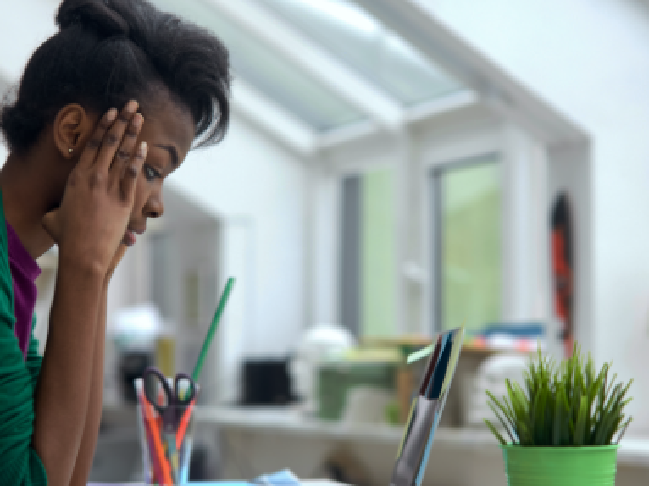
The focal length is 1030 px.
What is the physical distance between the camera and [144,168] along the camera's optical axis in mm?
954

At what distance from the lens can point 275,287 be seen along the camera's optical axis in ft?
14.6

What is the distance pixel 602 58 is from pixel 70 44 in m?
2.02

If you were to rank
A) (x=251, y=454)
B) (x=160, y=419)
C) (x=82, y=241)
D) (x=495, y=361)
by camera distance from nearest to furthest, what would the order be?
(x=82, y=241), (x=160, y=419), (x=495, y=361), (x=251, y=454)

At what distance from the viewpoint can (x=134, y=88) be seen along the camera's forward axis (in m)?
0.93

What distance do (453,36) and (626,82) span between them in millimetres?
504

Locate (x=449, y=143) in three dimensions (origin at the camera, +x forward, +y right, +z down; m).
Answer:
(3.69, 0.45, -0.36)

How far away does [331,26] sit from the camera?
12.1 feet

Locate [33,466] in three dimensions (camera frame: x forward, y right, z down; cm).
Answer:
(83, -24, 18)

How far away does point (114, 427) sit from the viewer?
4.90 metres

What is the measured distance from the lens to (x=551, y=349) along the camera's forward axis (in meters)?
2.75

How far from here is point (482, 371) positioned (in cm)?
255

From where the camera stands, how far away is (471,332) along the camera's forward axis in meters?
3.29

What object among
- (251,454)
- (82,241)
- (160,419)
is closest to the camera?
(82,241)

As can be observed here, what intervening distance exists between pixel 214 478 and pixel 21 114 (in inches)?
121

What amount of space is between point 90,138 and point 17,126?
8 centimetres

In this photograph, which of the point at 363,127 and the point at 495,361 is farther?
the point at 363,127

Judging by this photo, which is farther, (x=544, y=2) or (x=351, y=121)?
(x=351, y=121)

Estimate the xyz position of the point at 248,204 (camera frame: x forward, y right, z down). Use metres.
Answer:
(4.38, -0.32, -0.17)

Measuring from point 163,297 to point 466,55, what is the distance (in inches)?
126

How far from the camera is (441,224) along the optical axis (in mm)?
3818

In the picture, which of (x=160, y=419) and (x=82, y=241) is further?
(x=160, y=419)

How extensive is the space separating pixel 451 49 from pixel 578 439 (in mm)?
1818
